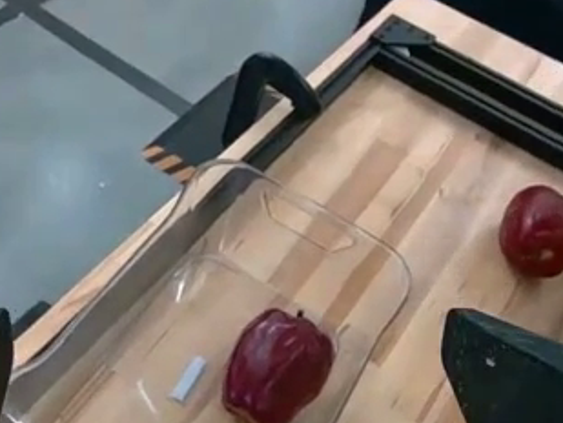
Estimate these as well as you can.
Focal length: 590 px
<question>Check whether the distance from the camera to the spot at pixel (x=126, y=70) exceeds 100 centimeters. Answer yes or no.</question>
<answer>Yes</answer>
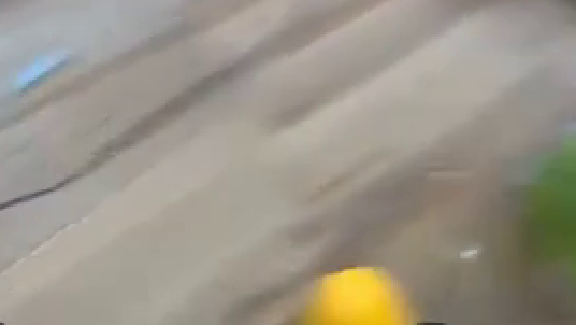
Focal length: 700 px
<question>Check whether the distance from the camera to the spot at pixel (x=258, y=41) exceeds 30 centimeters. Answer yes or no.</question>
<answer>Yes</answer>
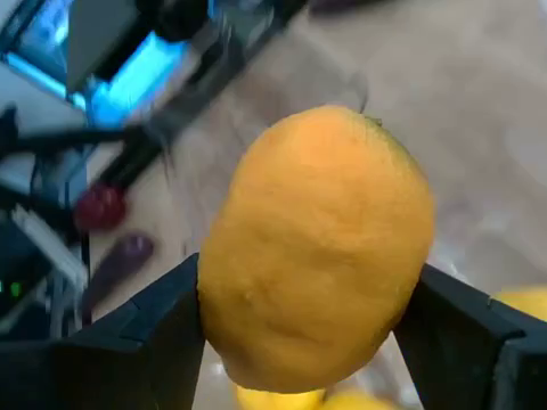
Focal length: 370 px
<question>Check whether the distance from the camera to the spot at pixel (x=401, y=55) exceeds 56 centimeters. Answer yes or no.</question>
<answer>No</answer>
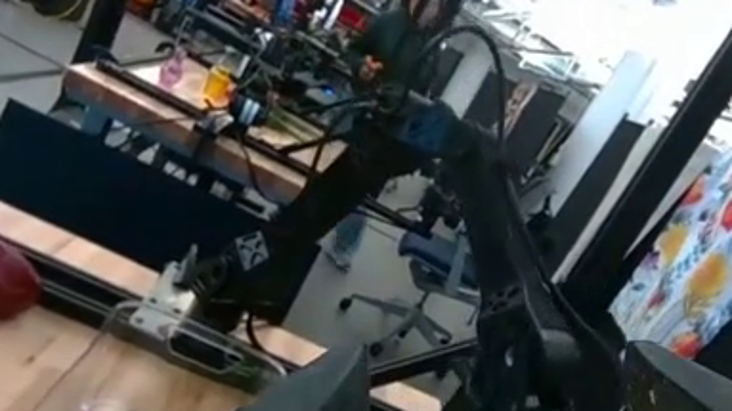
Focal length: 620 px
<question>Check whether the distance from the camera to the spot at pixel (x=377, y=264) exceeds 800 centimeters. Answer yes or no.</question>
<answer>No</answer>
